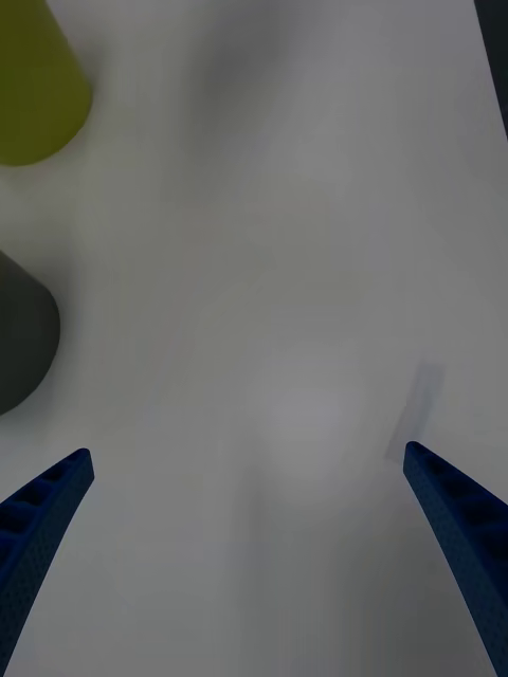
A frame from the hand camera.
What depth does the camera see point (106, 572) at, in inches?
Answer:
roughly 13.1 inches
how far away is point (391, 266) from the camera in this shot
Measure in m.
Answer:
roughly 0.366 meters
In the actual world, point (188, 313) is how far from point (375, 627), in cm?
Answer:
roughly 28.7 centimeters
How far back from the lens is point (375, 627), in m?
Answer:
roughly 0.283 meters
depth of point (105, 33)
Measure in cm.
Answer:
roughly 53.4 centimeters
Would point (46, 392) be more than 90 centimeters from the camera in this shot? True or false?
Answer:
false
